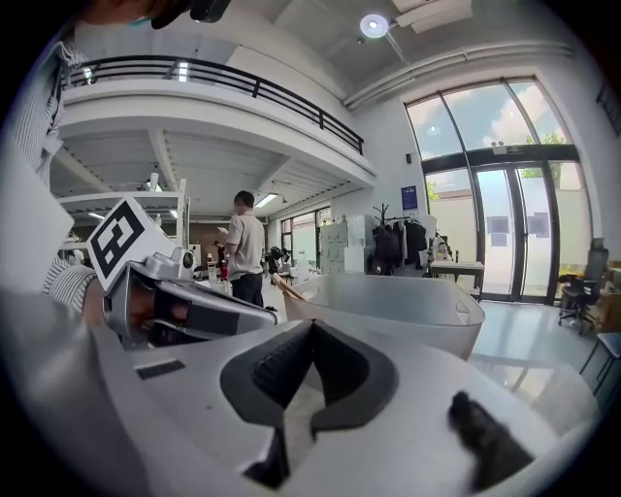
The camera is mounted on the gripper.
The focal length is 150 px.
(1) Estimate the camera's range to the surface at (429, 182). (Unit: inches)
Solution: That's 94.3 inches.
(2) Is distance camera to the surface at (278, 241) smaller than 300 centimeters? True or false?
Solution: False
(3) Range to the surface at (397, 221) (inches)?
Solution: Approximately 99.9 inches.
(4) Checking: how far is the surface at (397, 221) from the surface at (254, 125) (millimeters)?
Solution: They're about 2740 millimeters apart.
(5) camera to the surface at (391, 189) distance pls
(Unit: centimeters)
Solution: The depth is 279.7 centimeters.
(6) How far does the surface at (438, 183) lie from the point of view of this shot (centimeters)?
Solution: Estimated at 226.4 centimeters.
